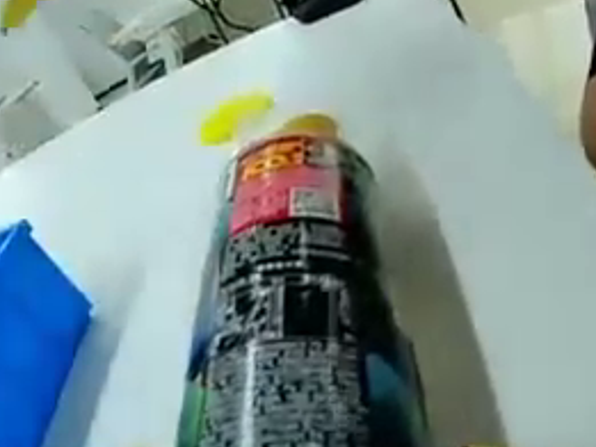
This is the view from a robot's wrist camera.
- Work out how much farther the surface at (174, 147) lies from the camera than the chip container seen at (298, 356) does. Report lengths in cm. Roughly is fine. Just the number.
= 34
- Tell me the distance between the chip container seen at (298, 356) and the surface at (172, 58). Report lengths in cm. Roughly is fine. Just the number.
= 220
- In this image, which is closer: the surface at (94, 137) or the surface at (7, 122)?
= surface at (94, 137)
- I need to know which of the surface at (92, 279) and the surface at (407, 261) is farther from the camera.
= surface at (92, 279)
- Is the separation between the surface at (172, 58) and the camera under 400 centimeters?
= Yes
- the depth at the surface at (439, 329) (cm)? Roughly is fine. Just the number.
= 17
